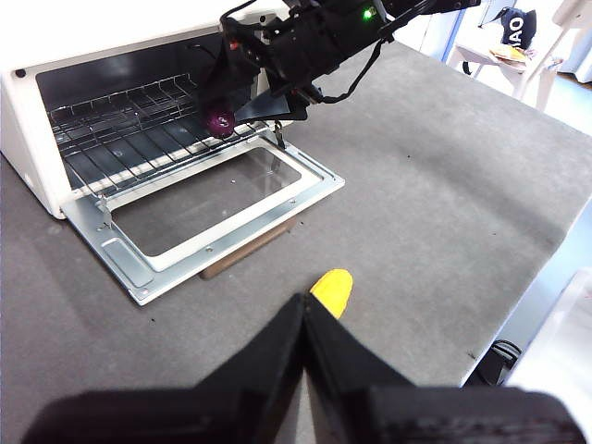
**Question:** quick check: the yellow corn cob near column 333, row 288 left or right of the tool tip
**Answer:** I'm going with right.

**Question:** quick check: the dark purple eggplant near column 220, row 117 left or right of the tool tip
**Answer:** I'm going with left.

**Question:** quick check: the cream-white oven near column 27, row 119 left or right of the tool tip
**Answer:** I'm going with left.

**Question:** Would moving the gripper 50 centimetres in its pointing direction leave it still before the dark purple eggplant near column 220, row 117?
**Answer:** No

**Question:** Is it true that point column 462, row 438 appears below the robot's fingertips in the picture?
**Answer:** Yes.

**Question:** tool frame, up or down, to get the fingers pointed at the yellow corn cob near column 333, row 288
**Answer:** The gripper should go down.

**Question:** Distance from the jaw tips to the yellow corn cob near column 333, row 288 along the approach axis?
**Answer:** 27.2 centimetres from the fingertips.

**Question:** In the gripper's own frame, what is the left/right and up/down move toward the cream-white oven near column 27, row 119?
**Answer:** Go 24.3 centimetres left and 2.6 centimetres up.

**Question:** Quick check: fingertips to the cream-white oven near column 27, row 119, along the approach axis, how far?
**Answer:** That'd be 27.3 centimetres.

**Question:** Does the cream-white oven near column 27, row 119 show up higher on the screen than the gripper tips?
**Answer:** Yes.

